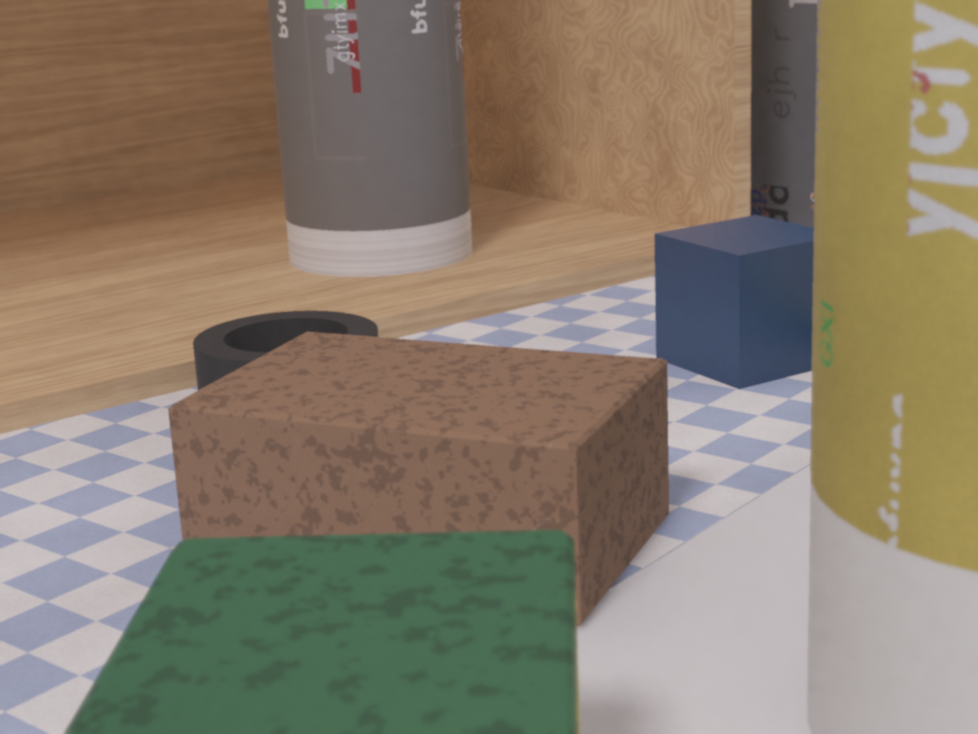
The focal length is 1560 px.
> What is the distance between the camera and the box @ x=430, y=446?
11 inches
> I'm checking: the surface at x=78, y=33 further than 40 inches from the camera?
No
> camera to the cube @ x=736, y=299 distance pls
16 inches
> Can you measure the cube @ x=736, y=299 to the surface at x=832, y=142?
7 inches
> Which is closest to the camera between the surface at x=832, y=142 and the surface at x=588, y=350?
The surface at x=832, y=142
> Quick one: depth of the surface at x=815, y=394?
9 inches
> What distance is the surface at x=860, y=640 from the camera at?
9 inches
